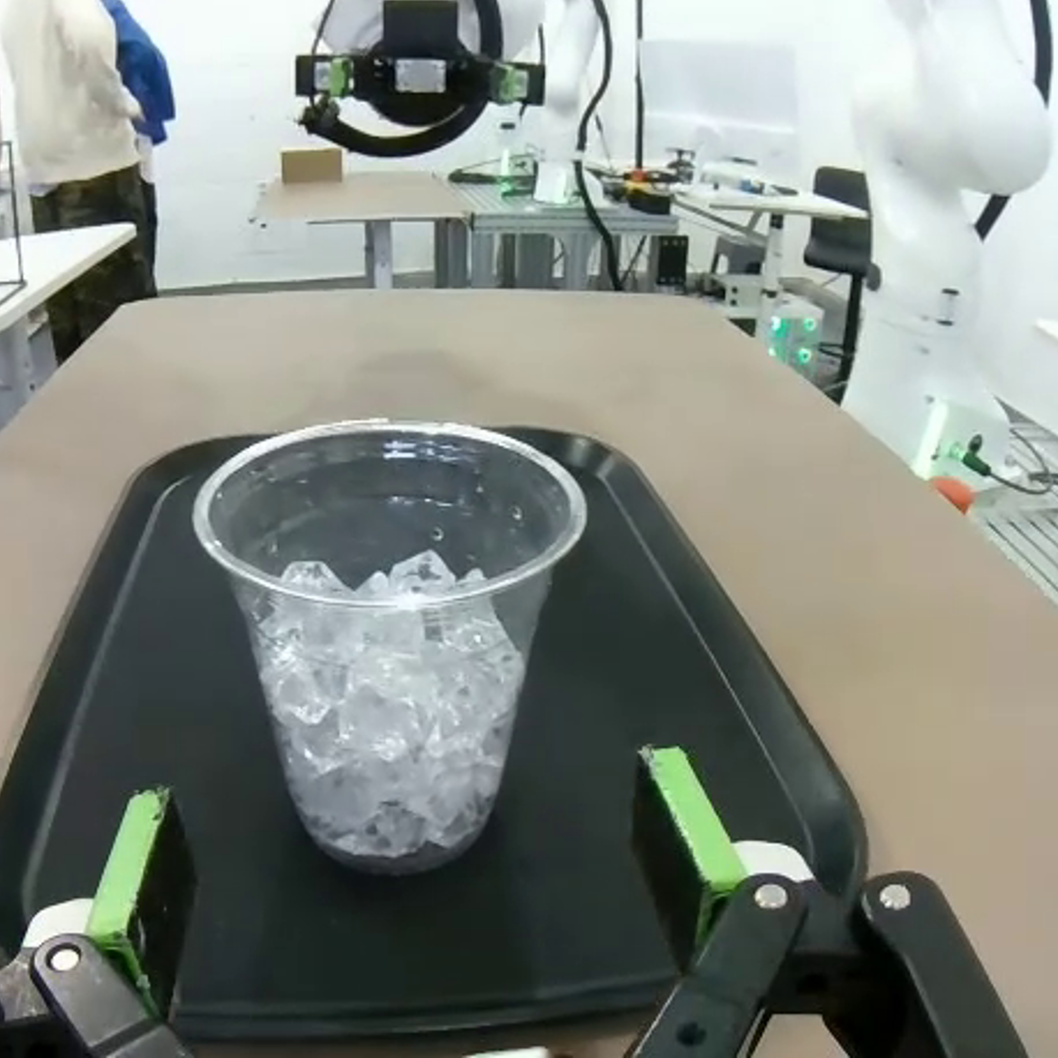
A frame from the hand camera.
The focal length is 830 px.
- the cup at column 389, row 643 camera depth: 18 cm
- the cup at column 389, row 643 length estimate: 11 cm
